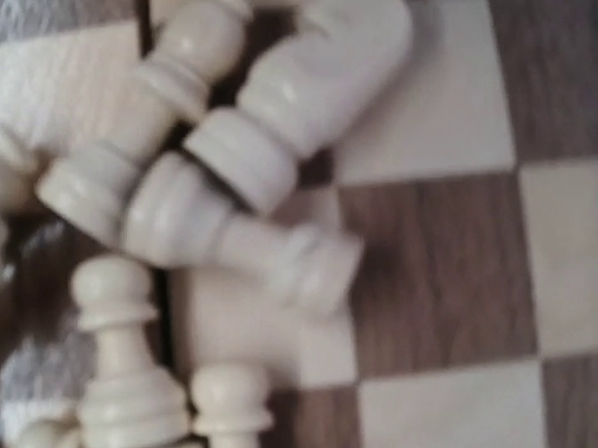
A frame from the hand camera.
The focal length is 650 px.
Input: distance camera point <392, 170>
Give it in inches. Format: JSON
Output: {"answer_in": 4.1}
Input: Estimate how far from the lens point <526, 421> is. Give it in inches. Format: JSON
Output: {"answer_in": 3.9}
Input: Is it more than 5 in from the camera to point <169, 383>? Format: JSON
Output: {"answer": false}
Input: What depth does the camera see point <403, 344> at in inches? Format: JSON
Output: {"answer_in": 3.9}
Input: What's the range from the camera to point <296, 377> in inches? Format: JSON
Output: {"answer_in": 3.9}
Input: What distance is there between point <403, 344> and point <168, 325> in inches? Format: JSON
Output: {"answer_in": 1.5}
